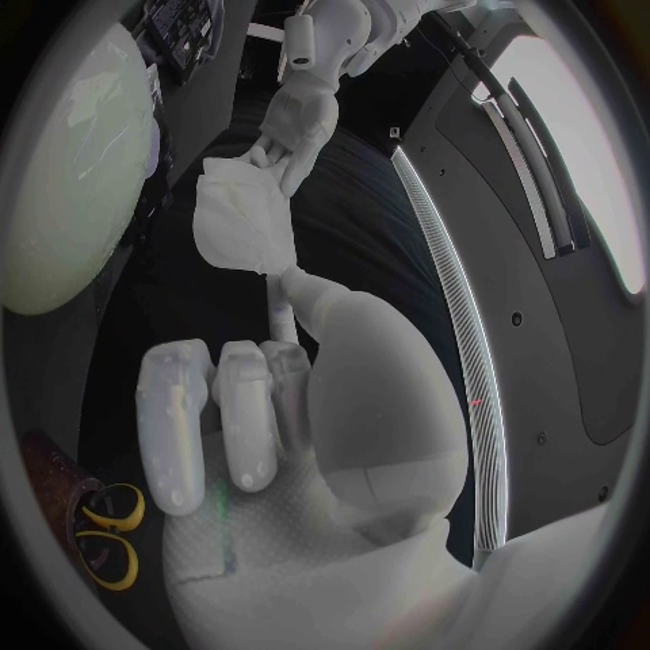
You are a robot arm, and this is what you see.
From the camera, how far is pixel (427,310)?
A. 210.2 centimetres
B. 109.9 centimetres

B.

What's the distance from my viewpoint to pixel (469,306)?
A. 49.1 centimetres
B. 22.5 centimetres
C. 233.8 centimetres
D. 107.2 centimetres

D.

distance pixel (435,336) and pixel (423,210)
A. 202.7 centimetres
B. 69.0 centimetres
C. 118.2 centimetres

C.

